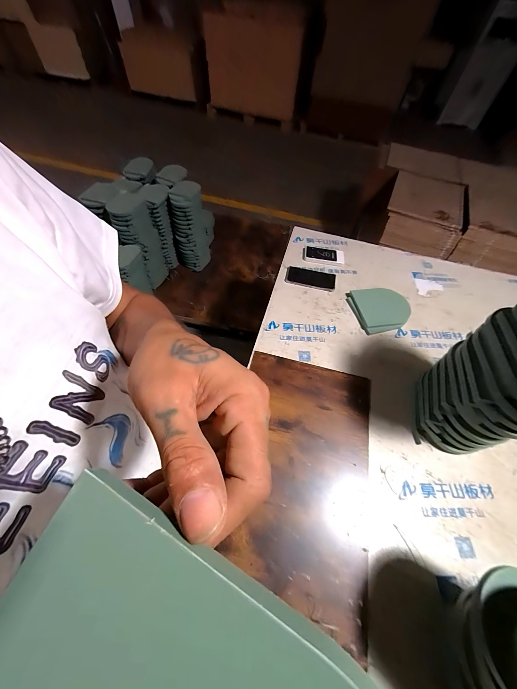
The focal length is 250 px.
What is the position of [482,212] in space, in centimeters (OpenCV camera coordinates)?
(124.9, -73.6, 140.4)

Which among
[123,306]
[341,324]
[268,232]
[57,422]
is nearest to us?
[57,422]

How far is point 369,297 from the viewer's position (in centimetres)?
83.5

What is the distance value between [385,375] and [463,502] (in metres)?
0.315

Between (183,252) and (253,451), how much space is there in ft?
5.939

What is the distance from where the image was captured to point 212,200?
7.765 ft

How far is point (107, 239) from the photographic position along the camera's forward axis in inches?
11.86

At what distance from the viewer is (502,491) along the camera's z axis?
0.563m

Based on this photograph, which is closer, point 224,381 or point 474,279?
point 224,381

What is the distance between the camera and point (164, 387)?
119 millimetres

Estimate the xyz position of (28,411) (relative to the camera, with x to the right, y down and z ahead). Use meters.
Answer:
(-0.145, 0.042, 0.159)

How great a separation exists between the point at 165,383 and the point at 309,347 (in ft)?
2.132

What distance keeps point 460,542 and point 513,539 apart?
0.360ft

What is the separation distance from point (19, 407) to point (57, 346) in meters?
0.046

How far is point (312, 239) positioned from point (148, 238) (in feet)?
3.657

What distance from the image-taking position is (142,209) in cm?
145.1

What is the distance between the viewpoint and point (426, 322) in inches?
31.67

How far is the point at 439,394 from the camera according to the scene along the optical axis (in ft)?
1.883

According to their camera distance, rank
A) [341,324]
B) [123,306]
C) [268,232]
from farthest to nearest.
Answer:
[268,232], [341,324], [123,306]

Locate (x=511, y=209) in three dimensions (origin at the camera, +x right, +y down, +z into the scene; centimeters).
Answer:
(137.3, -73.0, 136.9)

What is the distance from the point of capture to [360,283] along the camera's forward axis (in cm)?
87.7

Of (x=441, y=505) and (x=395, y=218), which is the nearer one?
(x=441, y=505)

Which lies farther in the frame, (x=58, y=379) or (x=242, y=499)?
(x=58, y=379)
